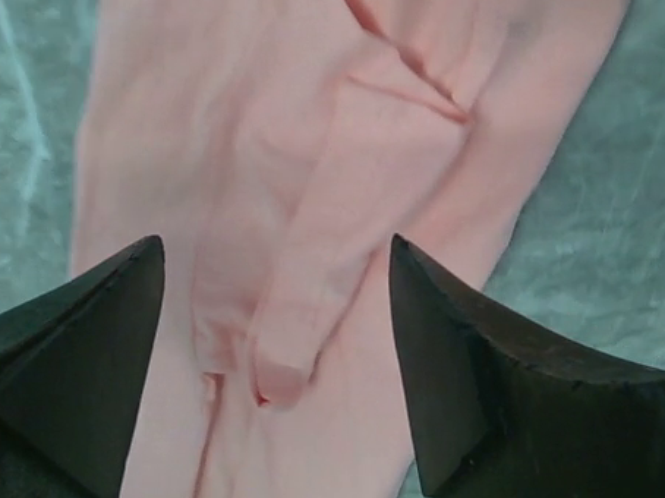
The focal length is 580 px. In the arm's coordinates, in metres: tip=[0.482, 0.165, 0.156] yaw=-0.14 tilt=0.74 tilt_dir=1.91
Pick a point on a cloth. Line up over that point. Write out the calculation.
Cloth: at (356, 32)
Where the gripper would land: (390, 164)
Gap right in the picture ≈ -0.016 m
Gap up in the picture ≈ 0.056 m
Picture right, in the arm's axes = (cos(yaw), sin(yaw)) = (cos(-0.14), sin(-0.14)) = (0.990, -0.140)
Picture up, in the arm's axes = (-sin(yaw), cos(yaw)) = (0.140, 0.990)
Move = gap right · picture right + gap up · picture up = -0.016 · (0.990, -0.140) + 0.056 · (0.140, 0.990) = (-0.008, 0.058) m
Goal = tip + move = (0.482, 0.165) + (-0.008, 0.058) = (0.474, 0.223) m
Distance to move = √((-0.008)² + 0.058²) = 0.059 m
Lined up to begin with (within 0.02 m)? 0.059 ≥ 0.02, so no
